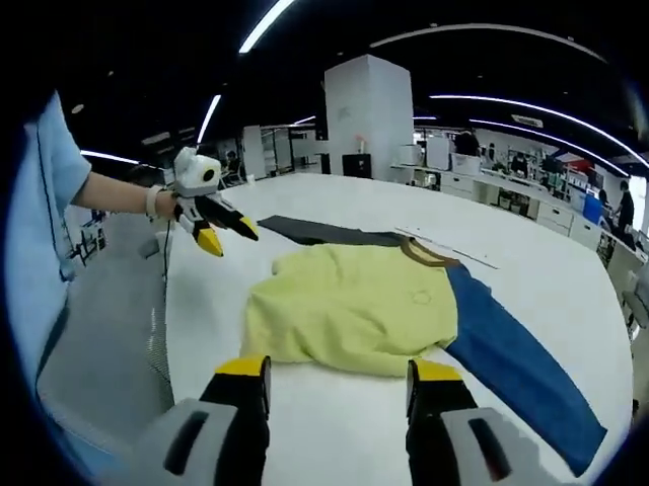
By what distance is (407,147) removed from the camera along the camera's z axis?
2320 millimetres

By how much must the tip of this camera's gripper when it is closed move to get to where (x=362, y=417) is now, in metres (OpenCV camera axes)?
(0.014, 0.094, 0.035)

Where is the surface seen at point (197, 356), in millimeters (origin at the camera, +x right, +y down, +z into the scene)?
(-186, 129, 221)

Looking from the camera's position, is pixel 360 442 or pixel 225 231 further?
pixel 225 231

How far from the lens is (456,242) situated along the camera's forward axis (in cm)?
47.1

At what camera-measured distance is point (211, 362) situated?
0.708 ft

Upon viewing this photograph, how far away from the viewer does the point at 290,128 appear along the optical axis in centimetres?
545.4

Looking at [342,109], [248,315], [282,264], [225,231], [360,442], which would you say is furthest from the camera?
[342,109]

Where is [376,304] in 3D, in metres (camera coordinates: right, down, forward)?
(0.056, 0.061, 0.289)

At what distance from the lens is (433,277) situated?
1.141 feet

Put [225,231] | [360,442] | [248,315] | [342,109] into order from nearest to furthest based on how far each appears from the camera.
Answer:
[360,442]
[248,315]
[225,231]
[342,109]

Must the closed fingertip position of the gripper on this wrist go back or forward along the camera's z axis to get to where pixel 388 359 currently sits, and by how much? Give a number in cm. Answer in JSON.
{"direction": "forward", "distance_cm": 7.9}

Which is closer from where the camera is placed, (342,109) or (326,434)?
(326,434)

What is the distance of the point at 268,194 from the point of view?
3.516ft

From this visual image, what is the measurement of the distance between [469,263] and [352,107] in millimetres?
3089

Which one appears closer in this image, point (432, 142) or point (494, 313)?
point (494, 313)

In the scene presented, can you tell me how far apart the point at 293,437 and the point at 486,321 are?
284 millimetres

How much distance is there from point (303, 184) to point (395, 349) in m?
1.201

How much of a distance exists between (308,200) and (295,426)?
2.697 ft

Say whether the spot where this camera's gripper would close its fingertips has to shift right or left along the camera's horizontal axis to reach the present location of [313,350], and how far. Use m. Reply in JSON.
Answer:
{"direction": "left", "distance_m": 0.035}

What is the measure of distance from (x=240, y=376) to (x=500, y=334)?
1.008ft

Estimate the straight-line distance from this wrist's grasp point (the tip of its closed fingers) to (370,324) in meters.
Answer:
0.124

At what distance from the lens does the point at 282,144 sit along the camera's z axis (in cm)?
585.3

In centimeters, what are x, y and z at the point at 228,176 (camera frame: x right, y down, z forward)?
(-275.2, -214.9, 468.3)

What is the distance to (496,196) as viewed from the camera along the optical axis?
3392 mm

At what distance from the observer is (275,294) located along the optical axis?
0.268 m

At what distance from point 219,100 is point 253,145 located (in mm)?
2294
